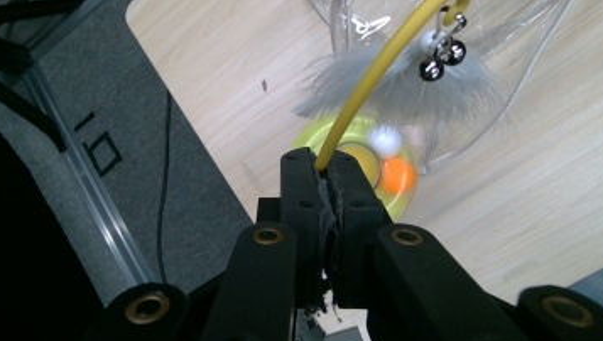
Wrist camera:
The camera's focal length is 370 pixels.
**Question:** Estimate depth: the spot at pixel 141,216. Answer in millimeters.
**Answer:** 1196 mm

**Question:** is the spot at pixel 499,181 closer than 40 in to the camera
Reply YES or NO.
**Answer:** YES

